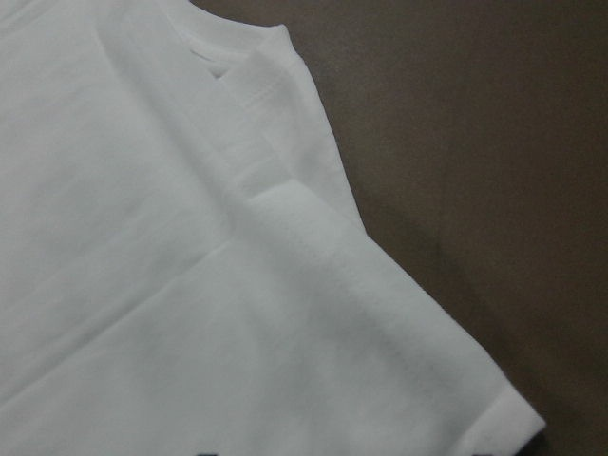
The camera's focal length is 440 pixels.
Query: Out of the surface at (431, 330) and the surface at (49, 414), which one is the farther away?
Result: surface at (49, 414)
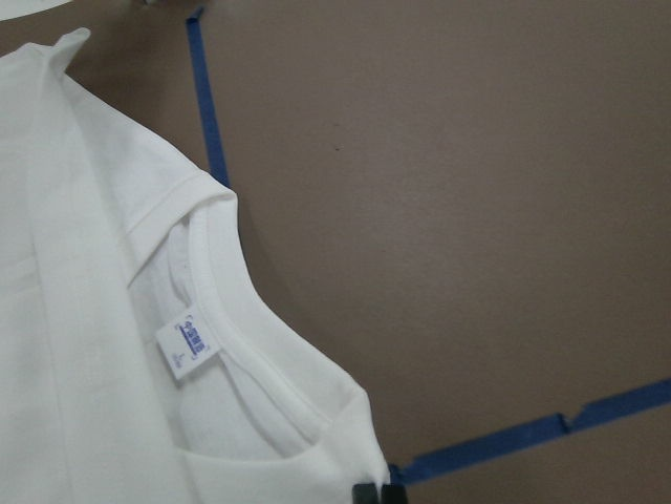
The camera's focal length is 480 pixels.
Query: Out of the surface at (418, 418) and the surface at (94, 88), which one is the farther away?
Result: surface at (94, 88)
